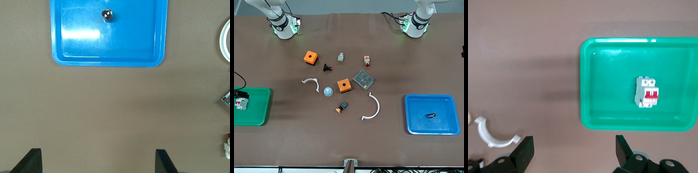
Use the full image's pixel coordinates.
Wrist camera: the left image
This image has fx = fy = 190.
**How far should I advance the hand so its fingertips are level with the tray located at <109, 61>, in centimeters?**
43 centimeters

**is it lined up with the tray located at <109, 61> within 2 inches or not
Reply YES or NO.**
NO

